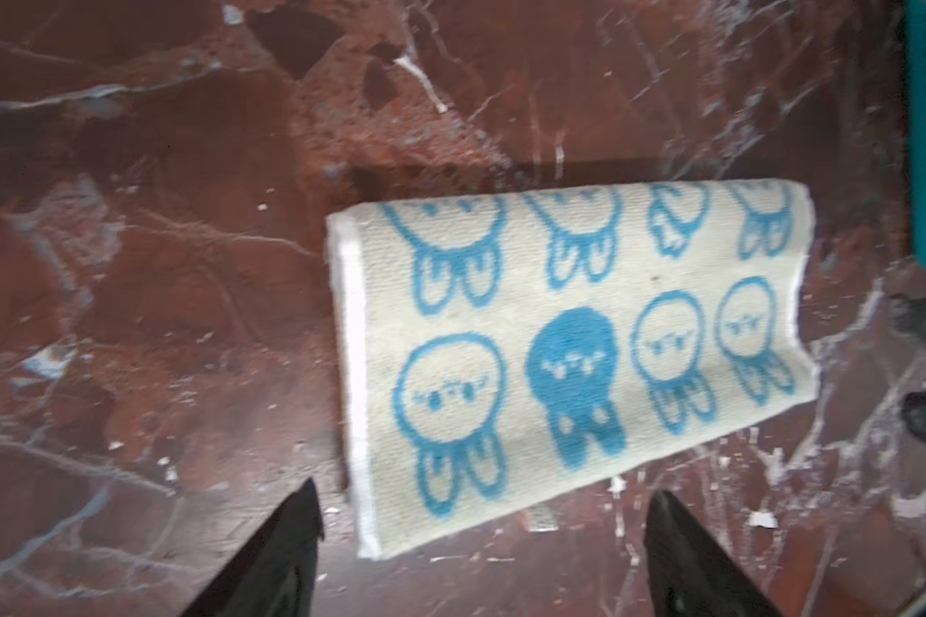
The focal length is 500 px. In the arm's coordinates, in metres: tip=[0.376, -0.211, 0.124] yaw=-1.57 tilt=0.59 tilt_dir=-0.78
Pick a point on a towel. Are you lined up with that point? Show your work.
Towel: pixel (566, 347)
Spot straight below the gripper: (359, 366)
Gap right in the picture ≈ 0.096 m
Gap up in the picture ≈ -0.006 m (measured parallel to the ground, though from here the point appears above the landing spot)
Picture right, in the arm's axes = (cos(yaw), sin(yaw)) = (cos(-1.57), sin(-1.57)) = (0.001, -1.000)
Picture up, in the arm's axes = (-sin(yaw), cos(yaw)) = (1.000, 0.001)
Move = gap right × picture right + gap up × picture up = 0.096 × (0.001, -1.000) + (-0.006) × (1.000, 0.001) = (-0.006, -0.096) m
Target = tip + move = (0.376, -0.211) + (-0.006, -0.096) = (0.370, -0.307) m
Distance to move = √((-0.006)² + (-0.096)²) = 0.096 m
Lined up (within 0.02 m)? 0.096 ≥ 0.02, so no
